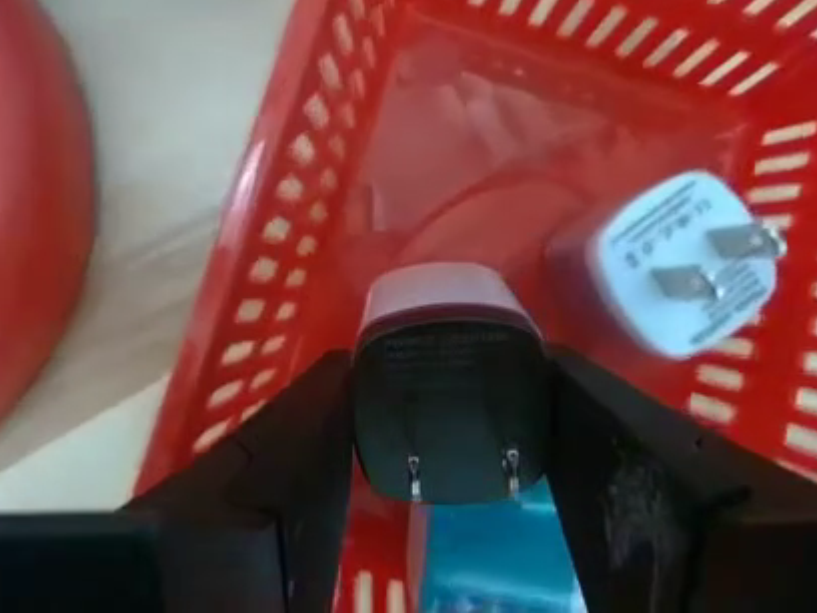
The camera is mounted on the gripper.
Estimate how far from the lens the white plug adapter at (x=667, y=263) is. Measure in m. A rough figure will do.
0.12
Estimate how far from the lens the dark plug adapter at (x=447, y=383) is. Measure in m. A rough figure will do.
0.09
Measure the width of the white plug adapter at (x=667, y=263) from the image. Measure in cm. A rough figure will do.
3
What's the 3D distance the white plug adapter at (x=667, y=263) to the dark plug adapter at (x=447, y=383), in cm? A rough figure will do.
5
